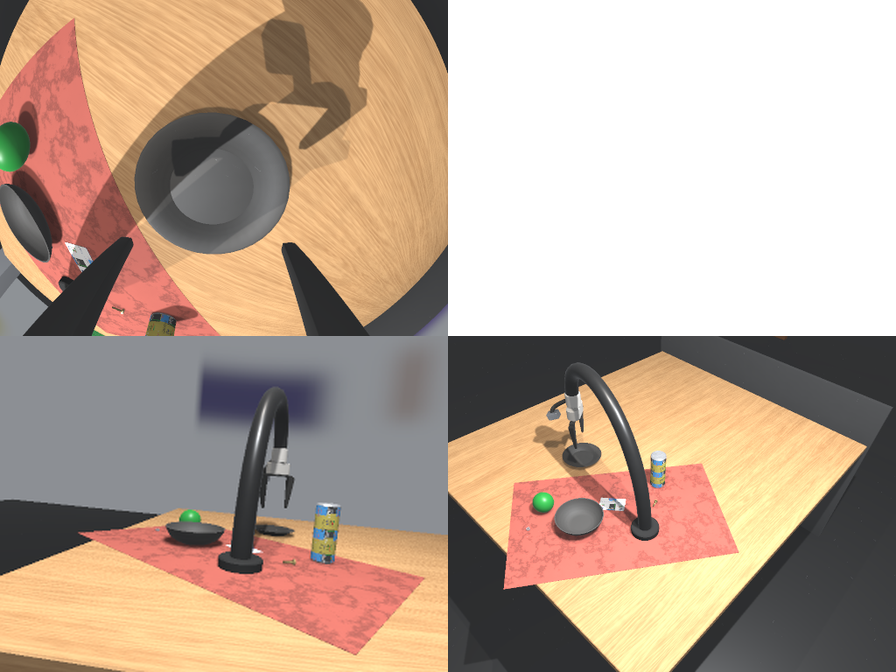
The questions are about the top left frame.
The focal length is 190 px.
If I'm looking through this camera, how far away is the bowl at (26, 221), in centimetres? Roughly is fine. 20 centimetres
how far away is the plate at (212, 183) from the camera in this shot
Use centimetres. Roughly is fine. 17 centimetres
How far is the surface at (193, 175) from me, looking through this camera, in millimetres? 172 millimetres
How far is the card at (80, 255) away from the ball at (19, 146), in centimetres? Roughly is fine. 20 centimetres
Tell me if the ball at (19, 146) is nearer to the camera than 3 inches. no
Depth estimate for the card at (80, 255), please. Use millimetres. 220 millimetres
